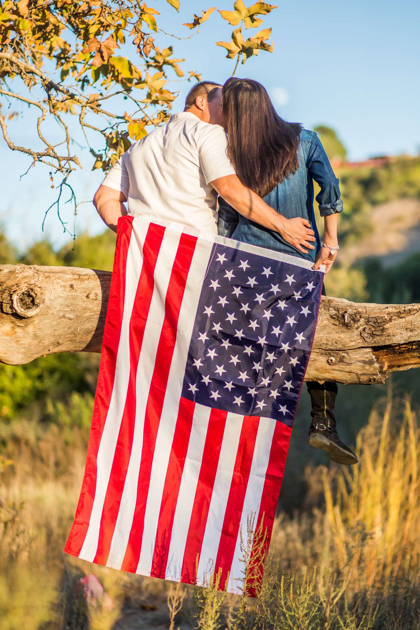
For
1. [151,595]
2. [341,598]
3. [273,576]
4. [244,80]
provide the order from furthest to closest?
[151,595] → [341,598] → [244,80] → [273,576]

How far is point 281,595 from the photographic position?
279cm

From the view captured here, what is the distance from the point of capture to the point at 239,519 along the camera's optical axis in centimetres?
323

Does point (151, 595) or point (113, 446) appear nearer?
point (113, 446)

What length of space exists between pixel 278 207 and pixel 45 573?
339 cm

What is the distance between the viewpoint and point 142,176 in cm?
345

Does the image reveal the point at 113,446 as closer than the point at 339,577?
Yes

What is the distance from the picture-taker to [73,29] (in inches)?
145

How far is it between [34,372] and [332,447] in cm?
919

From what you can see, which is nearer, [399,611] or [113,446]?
[113,446]

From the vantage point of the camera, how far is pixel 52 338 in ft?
10.7

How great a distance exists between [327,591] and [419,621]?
91 centimetres

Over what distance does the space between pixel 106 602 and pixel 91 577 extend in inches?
109

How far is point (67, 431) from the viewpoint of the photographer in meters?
9.87

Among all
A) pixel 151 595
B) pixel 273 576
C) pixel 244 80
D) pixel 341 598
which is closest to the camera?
pixel 273 576

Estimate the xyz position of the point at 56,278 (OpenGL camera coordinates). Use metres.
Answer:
(-0.85, 0.20, -3.28)

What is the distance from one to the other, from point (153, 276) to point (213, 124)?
96 cm

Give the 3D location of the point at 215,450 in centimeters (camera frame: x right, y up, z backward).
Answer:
(3, -75, -327)

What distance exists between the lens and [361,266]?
2242 cm

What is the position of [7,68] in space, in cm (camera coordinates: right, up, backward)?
(-126, 153, -375)

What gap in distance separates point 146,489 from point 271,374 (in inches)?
36.8

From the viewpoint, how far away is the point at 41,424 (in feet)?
37.8

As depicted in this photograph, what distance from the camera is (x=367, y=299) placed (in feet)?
38.4
